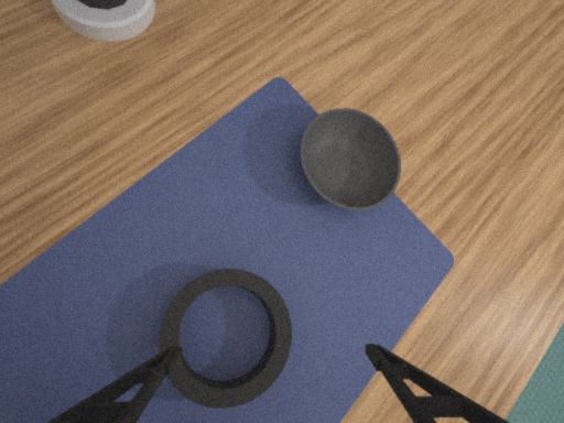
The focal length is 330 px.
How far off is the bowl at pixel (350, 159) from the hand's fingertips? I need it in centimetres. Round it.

Around 23 centimeters.

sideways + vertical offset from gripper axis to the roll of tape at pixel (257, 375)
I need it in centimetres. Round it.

Left by 1 centimeter, down by 6 centimeters.

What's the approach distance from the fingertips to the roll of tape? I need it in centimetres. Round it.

Around 10 centimeters.

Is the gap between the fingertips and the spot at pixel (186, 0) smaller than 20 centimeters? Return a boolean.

False

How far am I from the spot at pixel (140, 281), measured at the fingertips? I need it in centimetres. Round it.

Around 16 centimeters.

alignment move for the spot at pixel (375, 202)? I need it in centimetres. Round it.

Right by 10 centimeters, up by 8 centimeters.

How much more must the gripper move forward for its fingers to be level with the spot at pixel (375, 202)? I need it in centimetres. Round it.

Around 15 centimeters.

